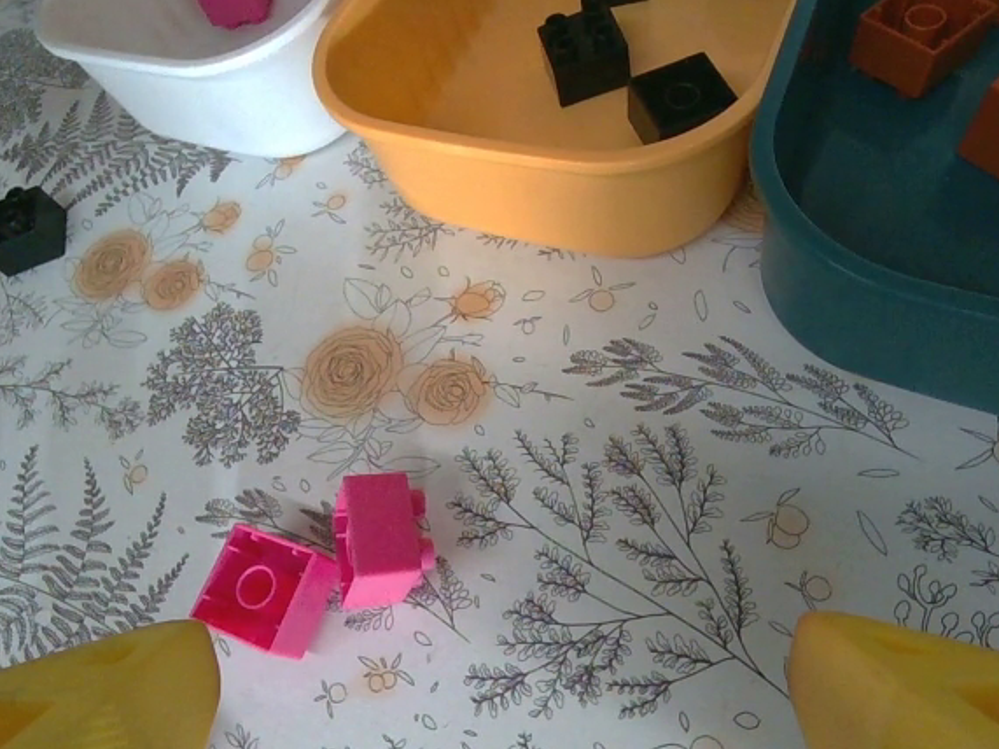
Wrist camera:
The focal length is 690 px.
Operator: If the gripper slid straight sideways into the pink lego near (266, 592), which side of the pink lego near (266, 592), as the camera sees it, would take the hit, right or left?
Robot: right
Operator: Would panning the wrist camera slightly right bring the pink lego near (266, 592) nearer the image centre?
Robot: no
